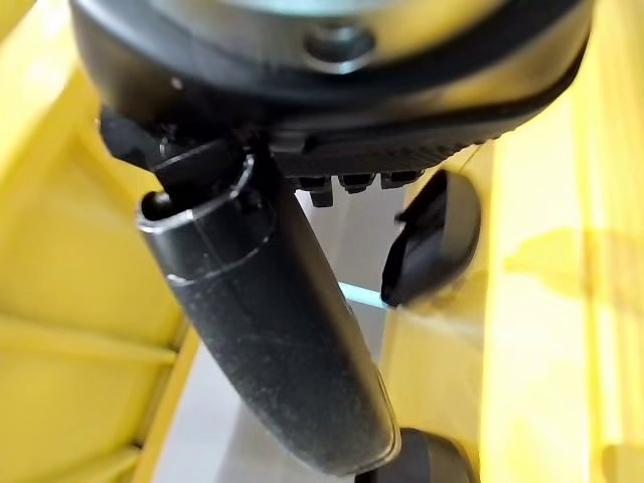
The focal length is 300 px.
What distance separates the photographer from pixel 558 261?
0.670ft

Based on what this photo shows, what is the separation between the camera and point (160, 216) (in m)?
0.059

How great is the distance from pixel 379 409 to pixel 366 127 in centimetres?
6.5

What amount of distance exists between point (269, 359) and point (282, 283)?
17 millimetres

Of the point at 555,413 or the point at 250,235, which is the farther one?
the point at 555,413

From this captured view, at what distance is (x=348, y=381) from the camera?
68 mm

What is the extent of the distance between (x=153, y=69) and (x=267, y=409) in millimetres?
67

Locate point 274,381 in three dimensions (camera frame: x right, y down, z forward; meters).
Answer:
(-0.010, 0.027, 0.063)

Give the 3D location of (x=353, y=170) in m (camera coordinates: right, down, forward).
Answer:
(0.008, -0.019, 0.072)

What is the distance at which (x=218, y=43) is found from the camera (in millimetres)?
48

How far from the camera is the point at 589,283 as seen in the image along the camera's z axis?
0.179 metres

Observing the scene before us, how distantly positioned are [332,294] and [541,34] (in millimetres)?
57

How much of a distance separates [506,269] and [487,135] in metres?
0.236

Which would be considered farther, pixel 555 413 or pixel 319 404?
pixel 555 413

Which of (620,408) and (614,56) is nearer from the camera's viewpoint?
(620,408)

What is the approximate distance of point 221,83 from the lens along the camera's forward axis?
0.166 feet

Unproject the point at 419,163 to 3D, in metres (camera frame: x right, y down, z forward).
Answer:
(0.023, -0.020, 0.070)

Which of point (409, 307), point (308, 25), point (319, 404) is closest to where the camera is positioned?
point (308, 25)

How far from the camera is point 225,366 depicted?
0.063 meters

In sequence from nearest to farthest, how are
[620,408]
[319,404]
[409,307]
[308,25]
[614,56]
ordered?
[308,25] < [319,404] < [620,408] < [614,56] < [409,307]

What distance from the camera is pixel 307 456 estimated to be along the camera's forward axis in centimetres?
7.1

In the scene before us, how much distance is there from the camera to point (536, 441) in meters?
0.190
